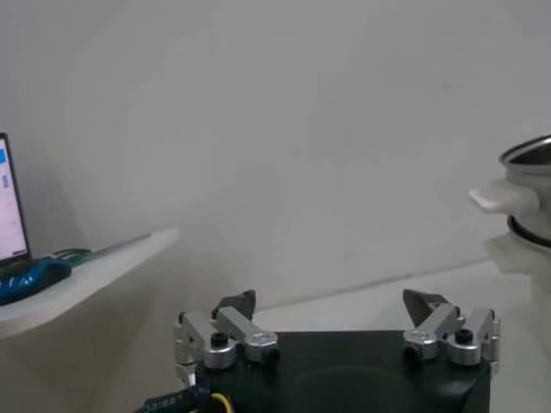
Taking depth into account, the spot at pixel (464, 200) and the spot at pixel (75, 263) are 24.9 inches apart.
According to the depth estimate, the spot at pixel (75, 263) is 22.0 inches from the camera.
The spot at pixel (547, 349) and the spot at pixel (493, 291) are 7.3 inches apart.
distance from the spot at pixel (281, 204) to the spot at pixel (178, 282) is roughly 10.7 inches
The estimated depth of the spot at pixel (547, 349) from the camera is 13.9 inches.
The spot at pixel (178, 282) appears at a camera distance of 30.5 inches.
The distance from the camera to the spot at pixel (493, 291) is 20.9 inches.
